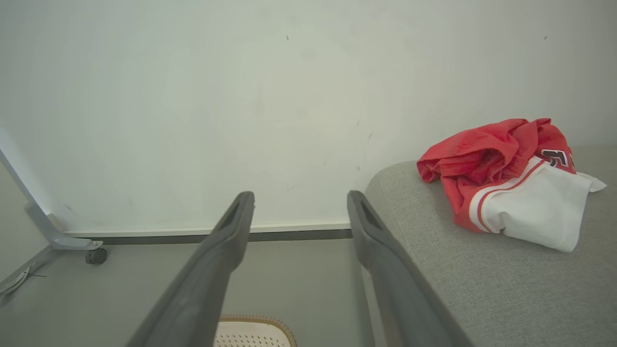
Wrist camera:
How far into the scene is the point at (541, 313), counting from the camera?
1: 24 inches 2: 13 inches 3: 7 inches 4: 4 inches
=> 3
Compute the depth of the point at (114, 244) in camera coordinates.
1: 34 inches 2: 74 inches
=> 1
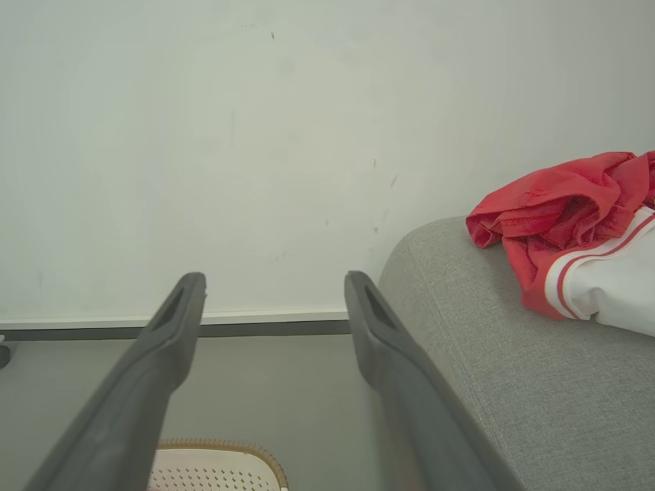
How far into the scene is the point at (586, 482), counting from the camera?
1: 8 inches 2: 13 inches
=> 1
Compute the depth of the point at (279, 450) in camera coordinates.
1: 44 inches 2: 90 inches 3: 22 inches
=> 3
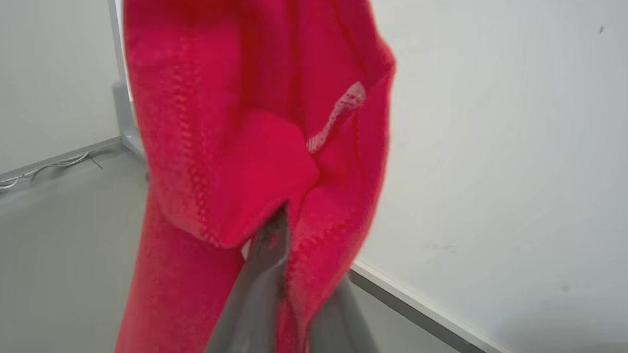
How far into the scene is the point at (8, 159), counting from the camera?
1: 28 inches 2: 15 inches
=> 1
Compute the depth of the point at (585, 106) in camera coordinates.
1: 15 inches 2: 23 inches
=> 1
